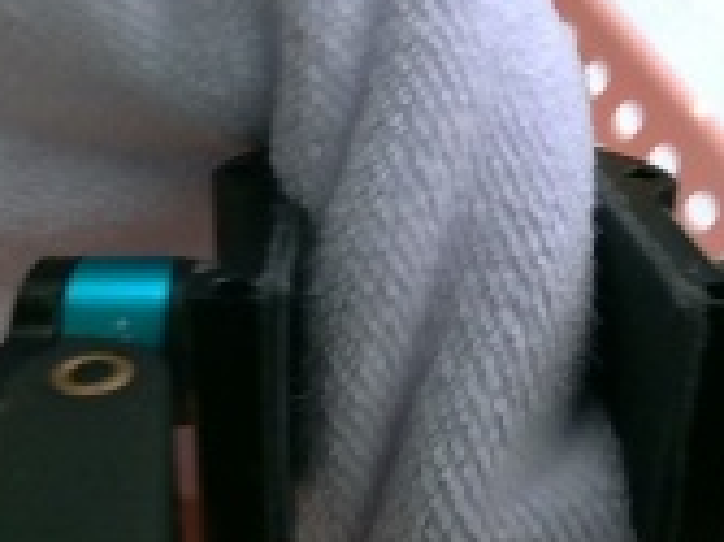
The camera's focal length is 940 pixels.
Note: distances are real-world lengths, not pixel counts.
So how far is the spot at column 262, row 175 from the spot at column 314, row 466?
2.8 cm.

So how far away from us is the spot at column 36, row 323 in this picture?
8.0 cm.

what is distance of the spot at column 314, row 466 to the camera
8.6 cm.

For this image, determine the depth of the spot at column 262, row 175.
9.2 cm.

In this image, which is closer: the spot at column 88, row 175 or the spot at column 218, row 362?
The spot at column 218, row 362.

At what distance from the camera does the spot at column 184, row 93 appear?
9.2 cm.

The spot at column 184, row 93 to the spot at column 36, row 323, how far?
2.7 cm.

